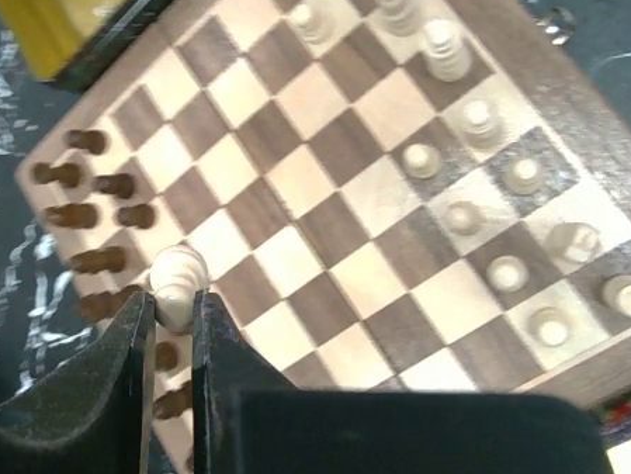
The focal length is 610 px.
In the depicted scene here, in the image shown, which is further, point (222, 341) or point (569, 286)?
point (569, 286)

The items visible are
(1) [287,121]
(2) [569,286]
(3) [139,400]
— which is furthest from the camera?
(1) [287,121]

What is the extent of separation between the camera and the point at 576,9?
1.011ft

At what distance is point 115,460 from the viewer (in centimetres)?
7.2

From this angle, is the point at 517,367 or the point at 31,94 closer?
the point at 517,367

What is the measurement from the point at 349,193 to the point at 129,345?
222 mm

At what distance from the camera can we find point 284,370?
1.076ft

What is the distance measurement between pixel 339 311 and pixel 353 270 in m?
0.022

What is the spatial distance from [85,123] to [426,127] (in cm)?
20.5

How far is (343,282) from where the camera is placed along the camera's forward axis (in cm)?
31.8

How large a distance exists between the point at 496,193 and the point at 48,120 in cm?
29.5

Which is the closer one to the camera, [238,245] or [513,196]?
[513,196]

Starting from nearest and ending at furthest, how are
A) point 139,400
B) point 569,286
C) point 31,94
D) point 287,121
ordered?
point 139,400 < point 569,286 < point 287,121 < point 31,94

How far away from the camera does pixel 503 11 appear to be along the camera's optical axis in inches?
11.55

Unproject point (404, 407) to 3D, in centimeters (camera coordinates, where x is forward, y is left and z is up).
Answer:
(3.6, -0.5, -1.0)

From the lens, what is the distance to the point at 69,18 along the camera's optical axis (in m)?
0.391

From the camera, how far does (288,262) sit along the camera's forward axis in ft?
1.069

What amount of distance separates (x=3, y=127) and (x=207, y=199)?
19.4 cm

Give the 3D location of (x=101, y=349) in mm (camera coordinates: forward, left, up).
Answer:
(100, 37, -19)

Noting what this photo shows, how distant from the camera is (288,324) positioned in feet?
1.072

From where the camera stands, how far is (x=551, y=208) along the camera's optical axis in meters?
0.290

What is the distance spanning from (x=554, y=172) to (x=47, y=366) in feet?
1.114

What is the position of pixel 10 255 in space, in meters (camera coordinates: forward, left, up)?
(0.417, 0.223, -0.014)
